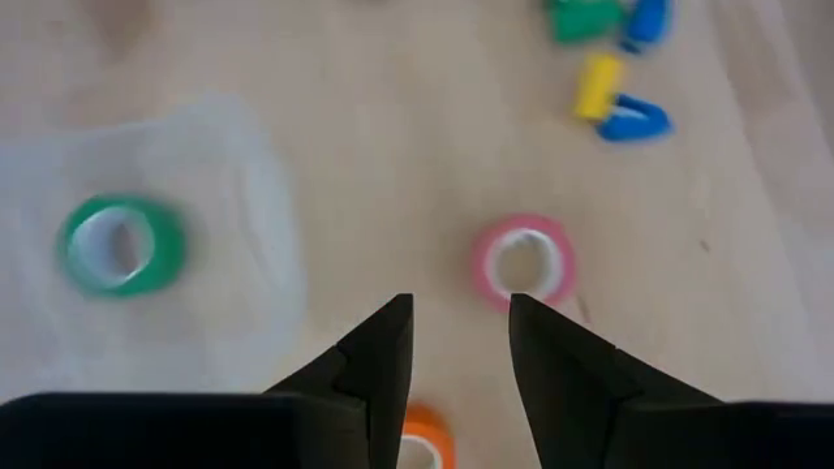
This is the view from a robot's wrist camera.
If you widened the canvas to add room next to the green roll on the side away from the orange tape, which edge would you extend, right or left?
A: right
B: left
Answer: B: left
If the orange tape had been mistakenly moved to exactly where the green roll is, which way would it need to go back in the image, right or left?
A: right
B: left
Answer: A: right
